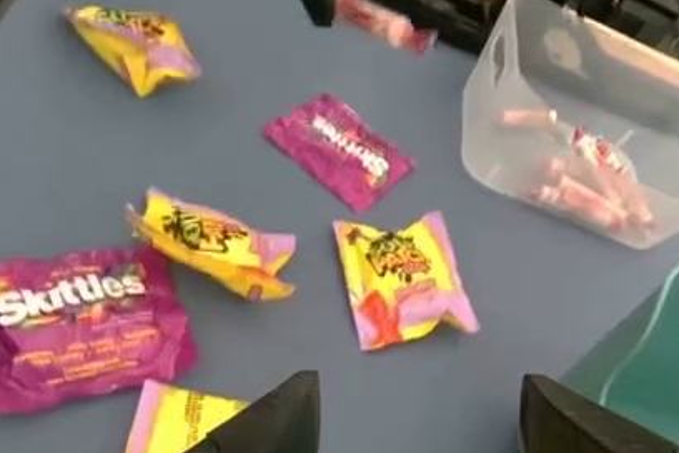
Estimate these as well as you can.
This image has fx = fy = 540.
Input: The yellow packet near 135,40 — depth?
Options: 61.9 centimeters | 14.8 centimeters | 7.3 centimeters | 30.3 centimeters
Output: 30.3 centimeters
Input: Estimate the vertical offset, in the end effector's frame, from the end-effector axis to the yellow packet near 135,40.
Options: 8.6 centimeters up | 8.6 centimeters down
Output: 8.6 centimeters up
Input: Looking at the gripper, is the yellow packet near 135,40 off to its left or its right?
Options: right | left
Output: left
